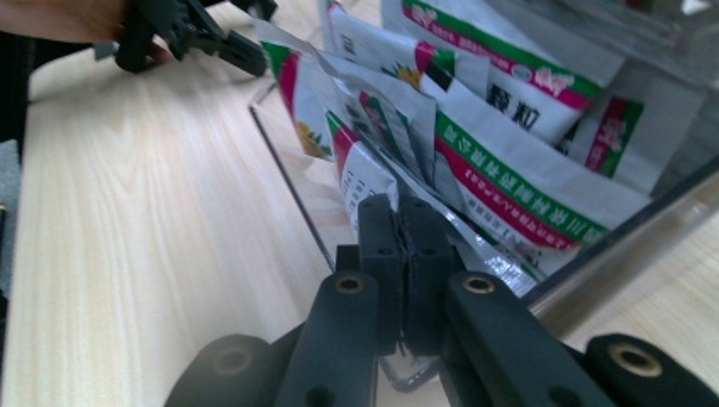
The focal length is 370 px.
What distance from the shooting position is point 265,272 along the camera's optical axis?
0.193 m

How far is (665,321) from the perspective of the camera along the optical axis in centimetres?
15.5

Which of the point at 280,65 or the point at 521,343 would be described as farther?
the point at 280,65

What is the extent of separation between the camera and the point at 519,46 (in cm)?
8.3

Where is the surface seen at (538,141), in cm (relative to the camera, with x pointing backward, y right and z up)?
(-8.5, 4.1, 1.4)

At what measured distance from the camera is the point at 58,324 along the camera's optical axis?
0.619 feet

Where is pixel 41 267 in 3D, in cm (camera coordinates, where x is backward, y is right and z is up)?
(-21.3, -18.5, -3.7)

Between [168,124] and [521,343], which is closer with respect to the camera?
[521,343]

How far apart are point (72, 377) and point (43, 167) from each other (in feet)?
0.583

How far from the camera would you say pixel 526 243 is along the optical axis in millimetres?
100

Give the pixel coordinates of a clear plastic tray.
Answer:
(290, 170)

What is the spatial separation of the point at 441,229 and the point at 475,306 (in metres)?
0.025

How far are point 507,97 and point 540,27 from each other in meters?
0.017

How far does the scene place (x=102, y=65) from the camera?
355 mm

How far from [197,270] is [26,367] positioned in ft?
0.288

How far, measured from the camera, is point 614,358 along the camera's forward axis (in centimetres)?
5.4

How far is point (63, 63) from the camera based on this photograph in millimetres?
368

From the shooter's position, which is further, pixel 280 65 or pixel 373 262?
pixel 280 65
